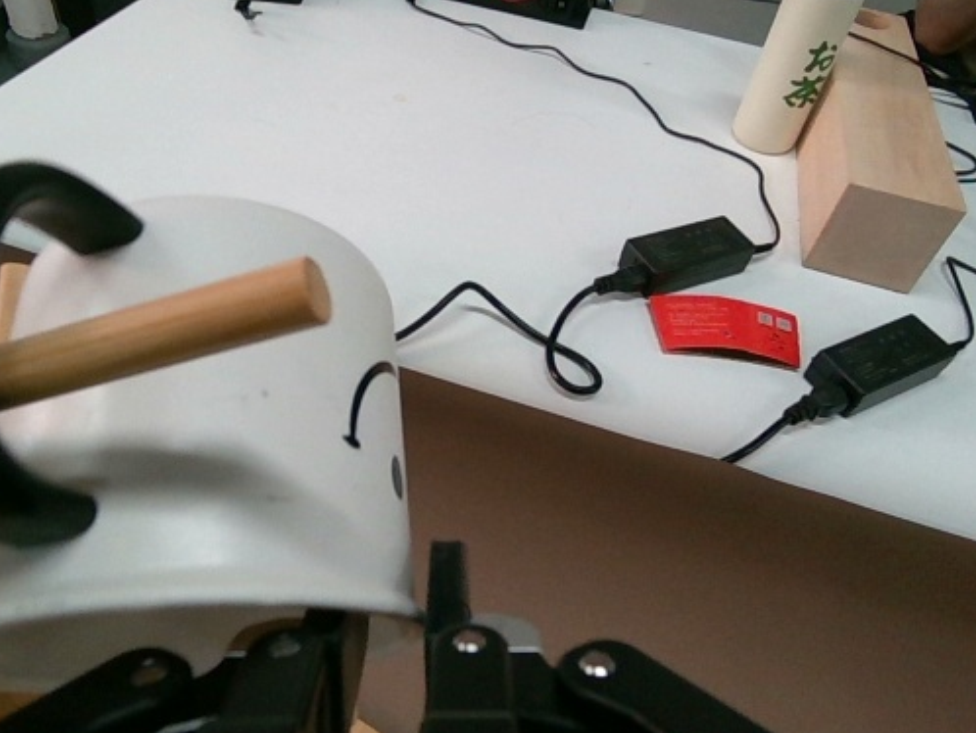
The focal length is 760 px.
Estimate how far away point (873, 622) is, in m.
0.426
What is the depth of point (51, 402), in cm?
11.4
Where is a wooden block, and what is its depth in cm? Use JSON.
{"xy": [871, 155], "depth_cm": 63.6}
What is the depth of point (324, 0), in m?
0.945
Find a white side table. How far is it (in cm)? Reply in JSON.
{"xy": [400, 114], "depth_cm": 77.3}
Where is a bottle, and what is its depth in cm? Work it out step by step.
Position in the image: (810, 38)
Edge pixels: (773, 25), (838, 53)
Size in pixels = sqrt((838 - 773)^2 + (53 - 25)^2) = 71 px
Actual size ≈ 6.6 cm
Distance = focal length * actual size / size in pixels = 760 * 6.6 / 71 = 70.6 cm
